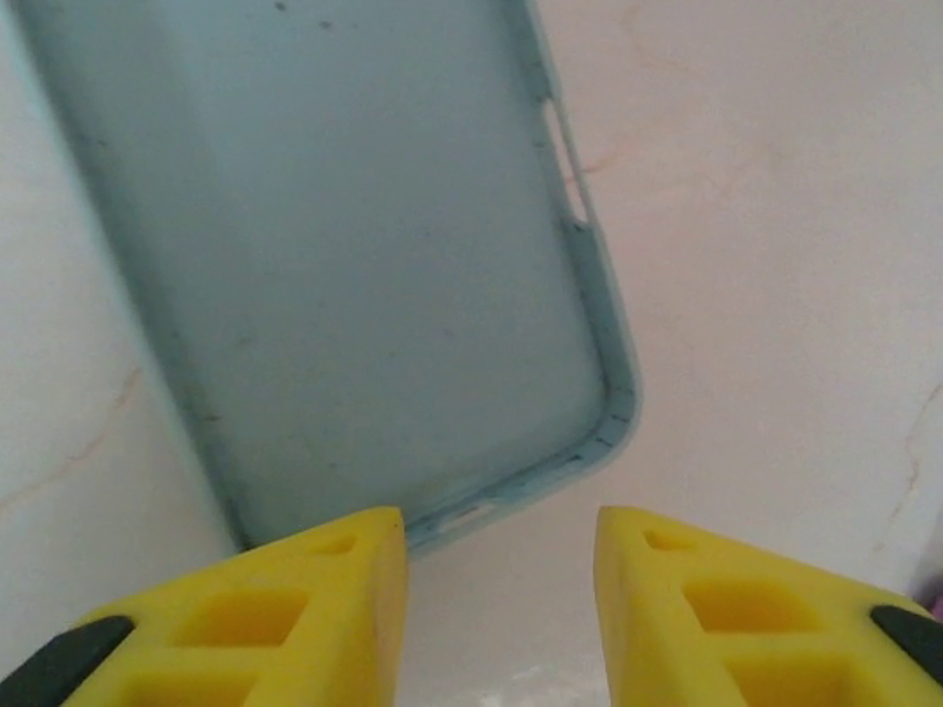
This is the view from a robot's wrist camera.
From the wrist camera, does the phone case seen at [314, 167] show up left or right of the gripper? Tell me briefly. Should be left.
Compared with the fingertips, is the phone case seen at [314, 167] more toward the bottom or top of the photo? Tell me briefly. The phone case seen at [314, 167] is nearer the top of the photo than the fingertips.
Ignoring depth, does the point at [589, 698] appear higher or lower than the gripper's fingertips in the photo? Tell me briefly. In the photo, the point at [589, 698] appears lower than the gripper's fingertips.
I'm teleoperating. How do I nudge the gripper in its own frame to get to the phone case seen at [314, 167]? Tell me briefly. Move 0.030 metres left, 0.041 metres up and 0.039 metres forward.
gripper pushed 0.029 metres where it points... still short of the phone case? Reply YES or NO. YES
